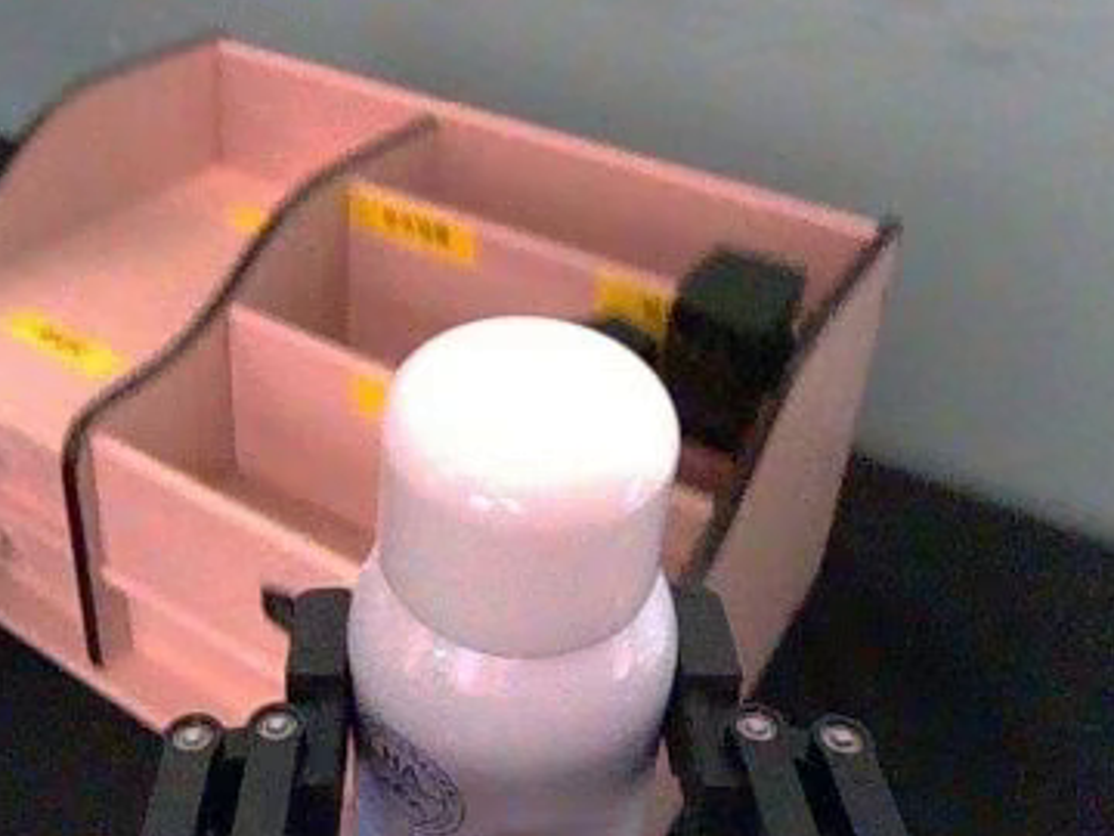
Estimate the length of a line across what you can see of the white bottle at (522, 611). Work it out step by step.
Real size ≈ 3.8 cm
Edge pixels: (354, 607), (673, 615)
Size in the image = √((673 − 354)² + (615 − 607)²) = 319 px
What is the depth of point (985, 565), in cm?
43.2
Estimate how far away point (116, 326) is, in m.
0.400
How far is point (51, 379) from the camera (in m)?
0.372
